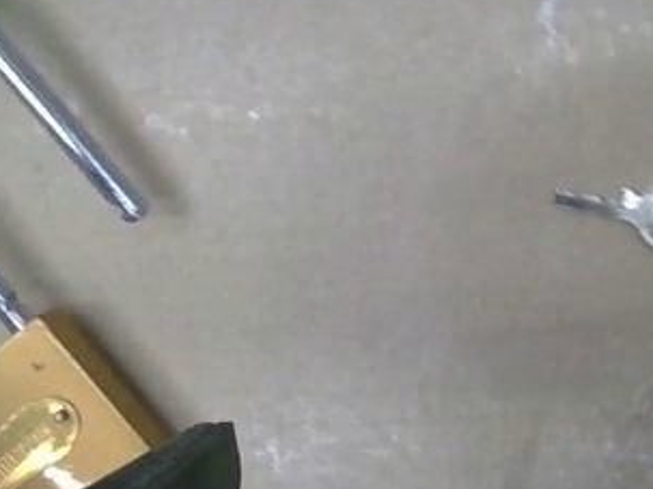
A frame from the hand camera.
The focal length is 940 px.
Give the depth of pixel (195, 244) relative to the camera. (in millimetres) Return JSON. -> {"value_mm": 225}
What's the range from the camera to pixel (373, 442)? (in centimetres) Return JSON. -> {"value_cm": 21.8}
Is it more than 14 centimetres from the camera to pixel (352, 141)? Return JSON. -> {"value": true}
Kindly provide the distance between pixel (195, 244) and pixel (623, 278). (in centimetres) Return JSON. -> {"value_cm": 9.9}
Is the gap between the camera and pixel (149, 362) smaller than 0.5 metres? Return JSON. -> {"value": true}
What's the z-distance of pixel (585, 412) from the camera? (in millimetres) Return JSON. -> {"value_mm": 201}
